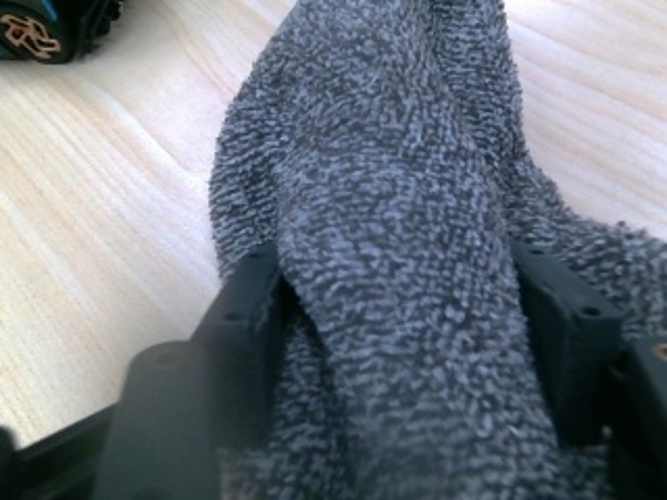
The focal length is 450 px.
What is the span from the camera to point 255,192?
0.103 meters

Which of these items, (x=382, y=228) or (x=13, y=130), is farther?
(x=13, y=130)

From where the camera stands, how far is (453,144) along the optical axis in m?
0.085

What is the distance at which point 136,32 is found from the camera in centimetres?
16.7

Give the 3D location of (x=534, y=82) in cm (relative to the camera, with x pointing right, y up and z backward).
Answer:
(6.6, 5.5, -14.6)

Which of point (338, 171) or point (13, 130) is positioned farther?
point (13, 130)

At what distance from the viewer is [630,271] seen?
3.31 inches

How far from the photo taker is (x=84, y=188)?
136mm

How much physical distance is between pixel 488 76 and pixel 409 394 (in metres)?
0.082

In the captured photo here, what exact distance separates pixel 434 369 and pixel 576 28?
151 millimetres

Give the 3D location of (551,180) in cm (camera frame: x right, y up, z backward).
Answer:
(5.7, 1.8, -11.6)

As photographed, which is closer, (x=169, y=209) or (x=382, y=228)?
(x=382, y=228)

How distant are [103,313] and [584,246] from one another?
0.114 meters

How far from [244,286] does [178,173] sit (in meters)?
0.070

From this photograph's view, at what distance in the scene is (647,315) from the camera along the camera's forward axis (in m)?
0.083

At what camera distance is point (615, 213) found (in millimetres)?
122

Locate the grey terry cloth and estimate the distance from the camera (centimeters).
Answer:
(403, 259), 7.3 centimeters

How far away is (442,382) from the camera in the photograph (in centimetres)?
6.5
